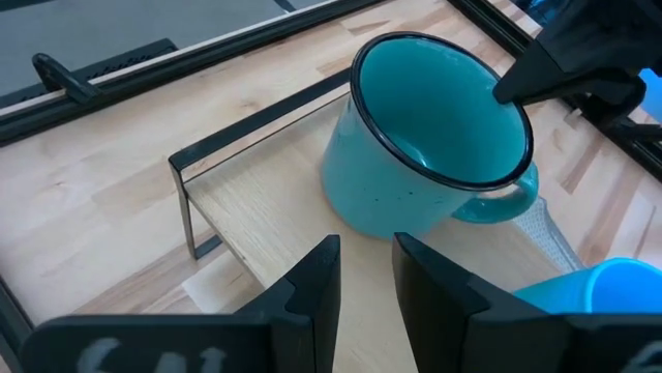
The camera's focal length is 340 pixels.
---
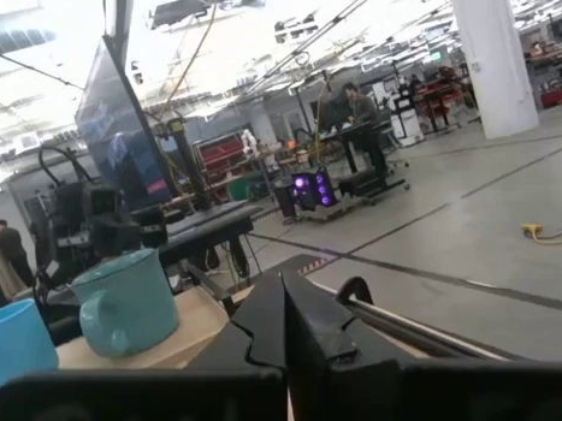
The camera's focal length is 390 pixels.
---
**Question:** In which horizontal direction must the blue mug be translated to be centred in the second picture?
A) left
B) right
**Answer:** B

